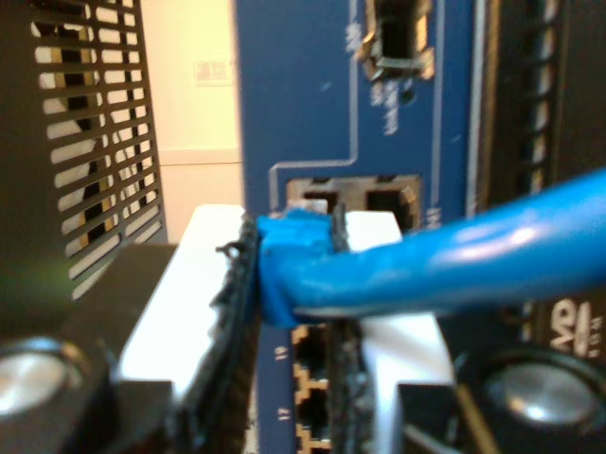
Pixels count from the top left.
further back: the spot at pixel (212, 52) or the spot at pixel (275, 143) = The spot at pixel (212, 52)
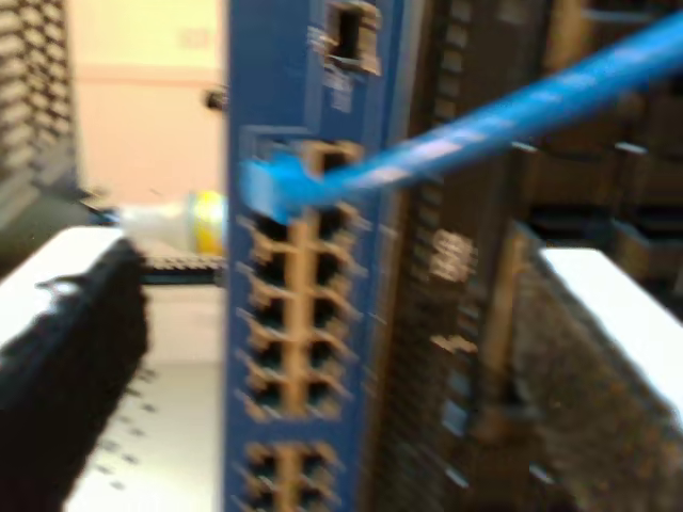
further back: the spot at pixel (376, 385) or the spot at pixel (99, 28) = The spot at pixel (99, 28)
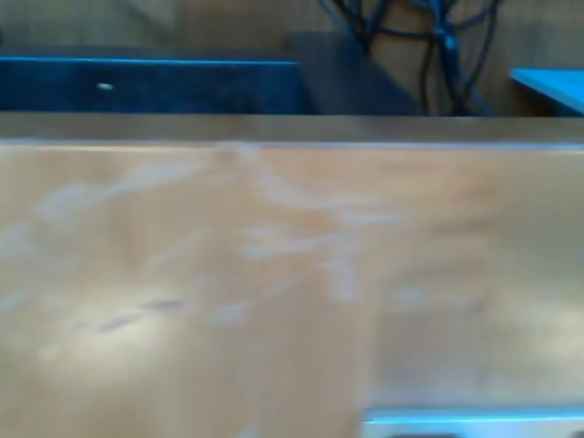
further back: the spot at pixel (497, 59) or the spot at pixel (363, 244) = The spot at pixel (497, 59)
